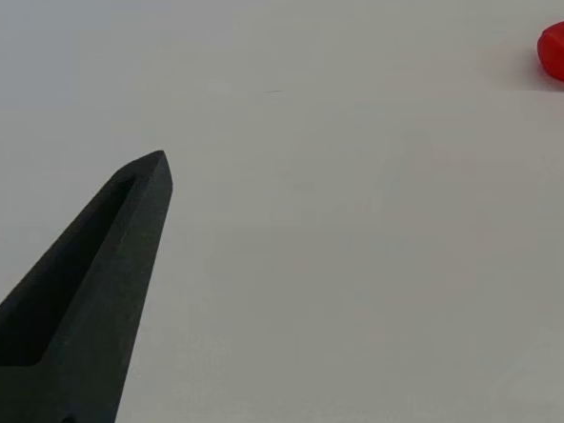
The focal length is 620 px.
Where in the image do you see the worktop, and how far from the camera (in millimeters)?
[354, 305], 219 millimeters

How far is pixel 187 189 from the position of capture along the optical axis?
0.896 ft

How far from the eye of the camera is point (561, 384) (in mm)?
188

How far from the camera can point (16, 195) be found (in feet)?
0.914

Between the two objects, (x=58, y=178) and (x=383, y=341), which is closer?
(x=383, y=341)

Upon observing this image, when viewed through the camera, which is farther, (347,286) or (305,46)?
(305,46)

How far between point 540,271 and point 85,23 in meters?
0.311

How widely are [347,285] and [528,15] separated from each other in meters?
0.250

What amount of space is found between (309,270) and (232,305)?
3.1 centimetres

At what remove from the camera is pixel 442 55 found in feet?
1.120

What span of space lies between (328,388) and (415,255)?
66mm

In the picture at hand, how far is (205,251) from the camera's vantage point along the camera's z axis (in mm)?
245

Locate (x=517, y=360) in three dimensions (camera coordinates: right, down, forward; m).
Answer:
(0.078, 0.050, 0.196)

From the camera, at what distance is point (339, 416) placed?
189 millimetres

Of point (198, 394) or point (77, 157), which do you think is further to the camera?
point (77, 157)

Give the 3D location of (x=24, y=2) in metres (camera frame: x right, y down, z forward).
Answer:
(-0.167, -0.137, 0.423)

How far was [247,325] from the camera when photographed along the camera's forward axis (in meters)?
0.218

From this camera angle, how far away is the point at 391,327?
0.692ft
